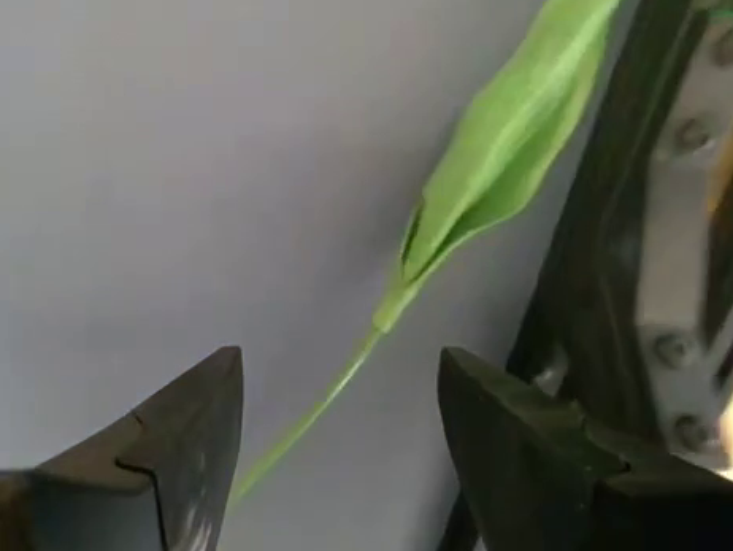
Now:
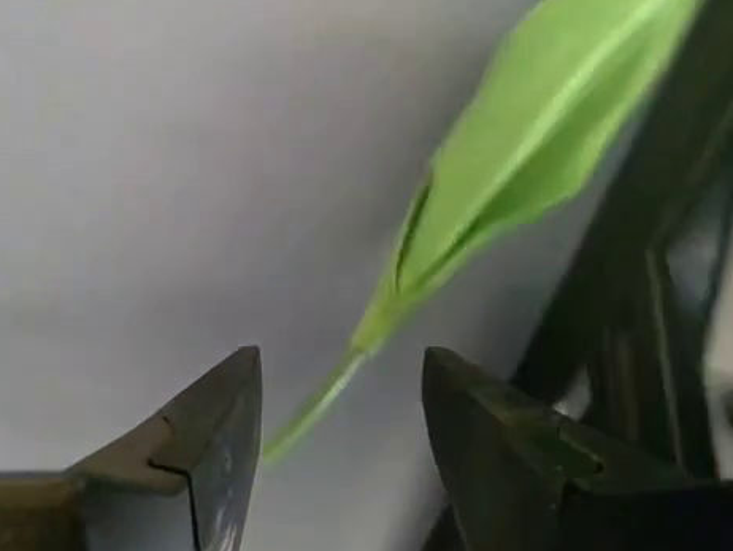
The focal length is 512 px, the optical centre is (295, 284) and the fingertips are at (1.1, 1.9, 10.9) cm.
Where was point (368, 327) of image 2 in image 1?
[383, 309]
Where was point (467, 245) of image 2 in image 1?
[452, 245]
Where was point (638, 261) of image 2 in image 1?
[586, 261]
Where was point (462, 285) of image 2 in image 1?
[459, 292]
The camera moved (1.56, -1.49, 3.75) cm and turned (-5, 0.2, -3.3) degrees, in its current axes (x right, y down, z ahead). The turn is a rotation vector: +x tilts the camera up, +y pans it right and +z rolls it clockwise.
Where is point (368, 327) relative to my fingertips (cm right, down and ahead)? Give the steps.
In image 1: (383, 309)
Lens distortion: small
Corrected for the turn = (383, 309) rotated by (5, -0.2, 3.3) degrees = (381, 269)
Shift in y = 269 - 327 = -58 px
Pixels from centre = 269 - 284 = -15 px
Depth = (focal length × move down - pixels from centre × move ahead) / shift = (512 × (-1.49) - (-15) × 3.75) / (-58) = (-762.88 - (-56.25)) / (-58) = -706.63 / (-58) = 12.2 cm
Right of the camera = (x - centre x) × depth / focal length = (368 - 295) × 12.2 / 512 = 1.7 cm
Down from the camera = (y - centre y) × depth / focal length = (327 - 284) × 12.2 / 512 = 1.0 cm
From the fingertips = (right, down, depth) - fingertips = (1.7, 1.0, 12.2) - (1.1, 1.9, 10.9) = (0.6, -0.9, 1.3) cm
Between the fingers? maybe
